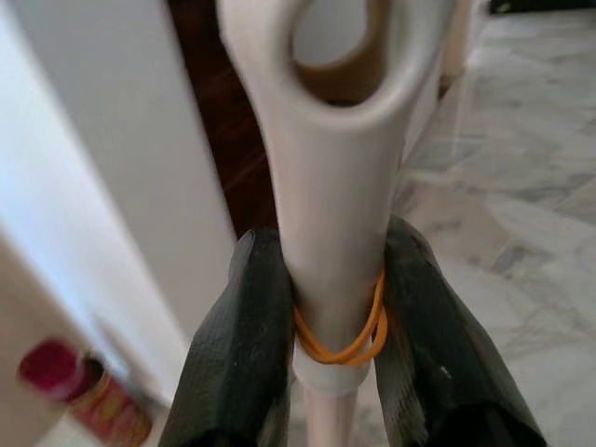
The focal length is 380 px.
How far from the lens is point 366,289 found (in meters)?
0.077

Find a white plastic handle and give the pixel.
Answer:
[336,140]

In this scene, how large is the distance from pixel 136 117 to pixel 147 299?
25.9cm

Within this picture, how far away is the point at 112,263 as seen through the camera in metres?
0.499

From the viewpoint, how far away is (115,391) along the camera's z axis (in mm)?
763

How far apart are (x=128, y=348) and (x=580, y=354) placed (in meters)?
0.981

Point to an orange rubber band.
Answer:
[338,358]

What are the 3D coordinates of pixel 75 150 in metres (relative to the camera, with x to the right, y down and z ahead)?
(-0.216, -0.069, 0.364)

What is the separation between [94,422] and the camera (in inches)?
29.83

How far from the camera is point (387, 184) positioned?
2.60 inches

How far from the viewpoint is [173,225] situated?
0.455 metres

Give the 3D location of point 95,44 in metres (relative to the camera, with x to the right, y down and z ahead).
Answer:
(-0.174, -0.151, 0.322)

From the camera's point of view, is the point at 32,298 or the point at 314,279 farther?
the point at 32,298

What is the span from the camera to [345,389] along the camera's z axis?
0.108m

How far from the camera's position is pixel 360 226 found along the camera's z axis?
0.219 feet

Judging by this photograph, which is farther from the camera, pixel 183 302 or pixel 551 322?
pixel 551 322

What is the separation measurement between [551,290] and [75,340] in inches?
47.07

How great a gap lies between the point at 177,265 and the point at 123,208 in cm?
11.3

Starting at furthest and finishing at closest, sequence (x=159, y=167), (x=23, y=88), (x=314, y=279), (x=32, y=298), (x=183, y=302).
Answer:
(x=32, y=298) → (x=183, y=302) → (x=159, y=167) → (x=23, y=88) → (x=314, y=279)
